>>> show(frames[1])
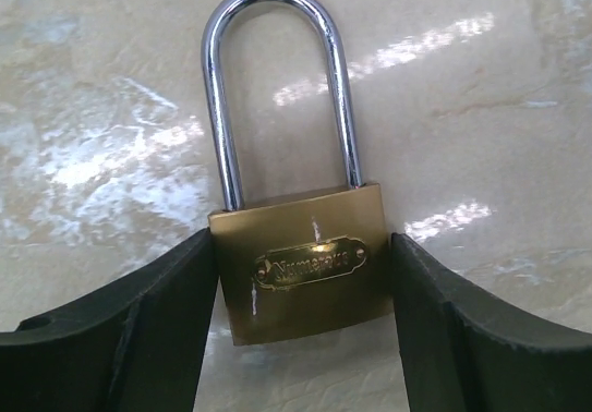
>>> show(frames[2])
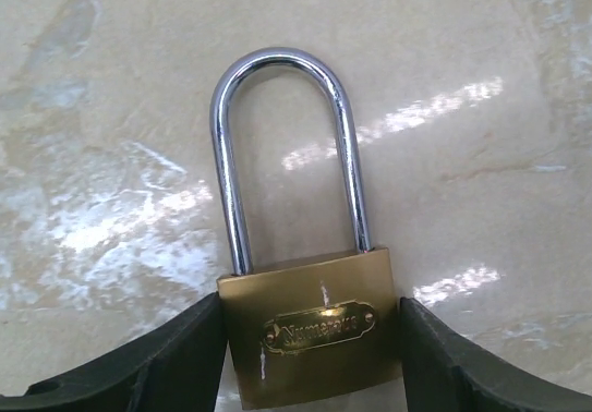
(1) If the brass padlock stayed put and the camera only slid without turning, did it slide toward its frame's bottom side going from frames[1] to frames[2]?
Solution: no
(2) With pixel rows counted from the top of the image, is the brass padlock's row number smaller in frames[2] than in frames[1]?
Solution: no
